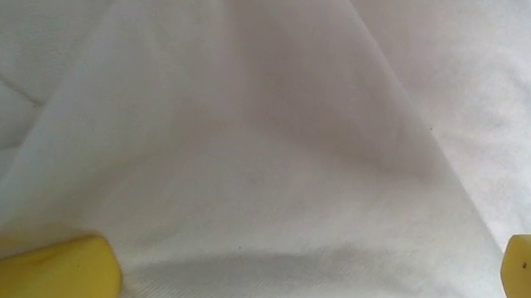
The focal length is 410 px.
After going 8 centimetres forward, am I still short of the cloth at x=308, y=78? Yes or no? No.
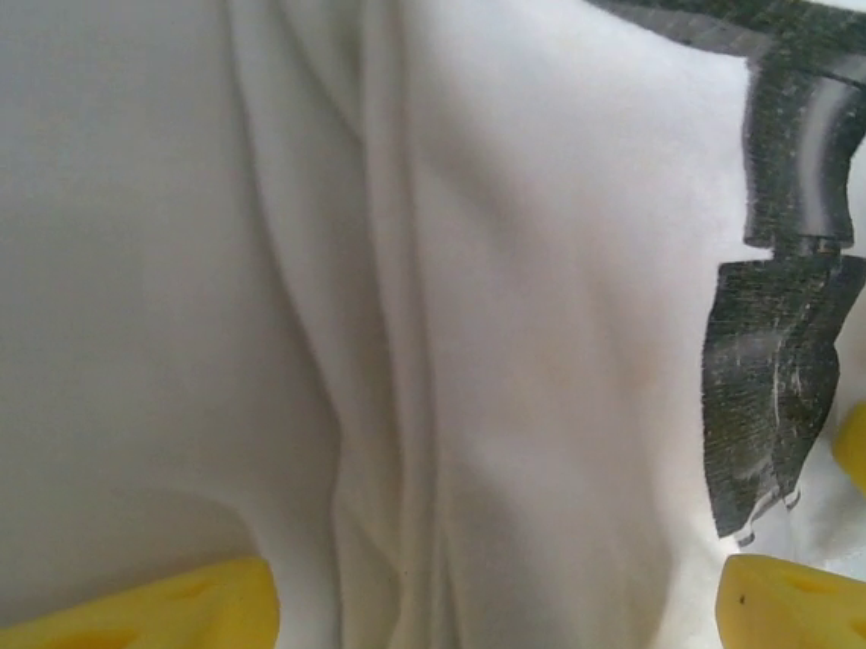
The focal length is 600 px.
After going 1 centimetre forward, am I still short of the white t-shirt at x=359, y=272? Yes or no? Yes.
